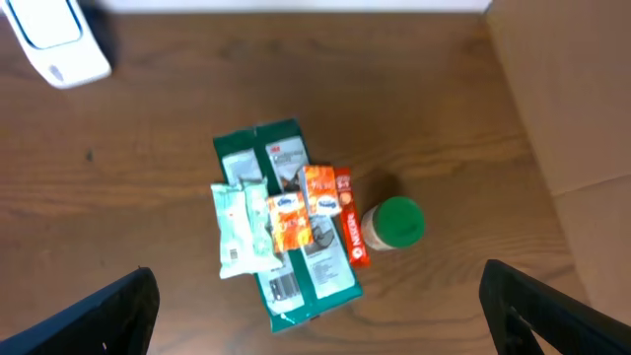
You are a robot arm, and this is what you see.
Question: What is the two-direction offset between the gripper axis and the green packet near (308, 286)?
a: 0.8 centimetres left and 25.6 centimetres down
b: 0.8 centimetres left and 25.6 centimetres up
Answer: a: 0.8 centimetres left and 25.6 centimetres down

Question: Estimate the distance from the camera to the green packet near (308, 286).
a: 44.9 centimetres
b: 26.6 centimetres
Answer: a: 44.9 centimetres

